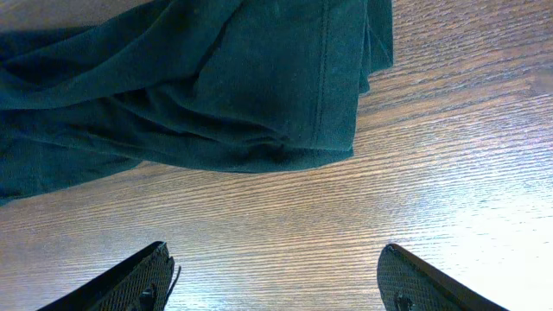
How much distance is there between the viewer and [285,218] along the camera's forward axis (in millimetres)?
192

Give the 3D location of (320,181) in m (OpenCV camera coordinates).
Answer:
(0.031, 0.018, 0.183)

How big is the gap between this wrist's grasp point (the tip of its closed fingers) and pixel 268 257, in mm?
110

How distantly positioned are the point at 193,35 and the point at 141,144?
88 millimetres

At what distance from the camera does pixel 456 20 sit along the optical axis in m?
0.156

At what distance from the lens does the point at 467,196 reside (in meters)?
0.161

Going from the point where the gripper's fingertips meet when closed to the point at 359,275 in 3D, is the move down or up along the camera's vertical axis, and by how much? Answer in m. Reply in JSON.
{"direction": "down", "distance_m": 0.044}

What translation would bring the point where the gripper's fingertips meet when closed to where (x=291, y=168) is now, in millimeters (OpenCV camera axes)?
(12, -26, 89)

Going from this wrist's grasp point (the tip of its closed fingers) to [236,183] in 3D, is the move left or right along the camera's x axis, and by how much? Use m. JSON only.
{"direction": "left", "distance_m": 0.027}

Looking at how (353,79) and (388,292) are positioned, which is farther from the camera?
(353,79)

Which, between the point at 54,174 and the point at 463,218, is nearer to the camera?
the point at 463,218

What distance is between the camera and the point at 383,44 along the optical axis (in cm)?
16.4

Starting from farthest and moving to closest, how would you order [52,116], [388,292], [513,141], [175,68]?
[52,116] > [175,68] > [513,141] > [388,292]

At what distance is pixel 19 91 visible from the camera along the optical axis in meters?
0.223

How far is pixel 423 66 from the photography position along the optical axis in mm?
162

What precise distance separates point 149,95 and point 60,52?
87 millimetres

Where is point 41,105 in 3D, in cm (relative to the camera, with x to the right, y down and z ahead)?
(-18.4, -3.9, 22.0)

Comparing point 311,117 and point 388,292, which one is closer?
point 388,292

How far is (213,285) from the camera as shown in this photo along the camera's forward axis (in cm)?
21.1

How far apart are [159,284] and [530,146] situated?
192 millimetres

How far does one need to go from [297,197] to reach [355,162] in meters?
0.044

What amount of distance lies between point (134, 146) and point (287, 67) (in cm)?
12.8

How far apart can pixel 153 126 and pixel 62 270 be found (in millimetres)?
171

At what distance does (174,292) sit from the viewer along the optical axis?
22.1 cm

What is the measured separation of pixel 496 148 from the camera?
0.156 meters

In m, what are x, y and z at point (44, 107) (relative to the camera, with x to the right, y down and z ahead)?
(-0.183, -0.038, 0.221)

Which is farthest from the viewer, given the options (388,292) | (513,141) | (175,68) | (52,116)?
(52,116)
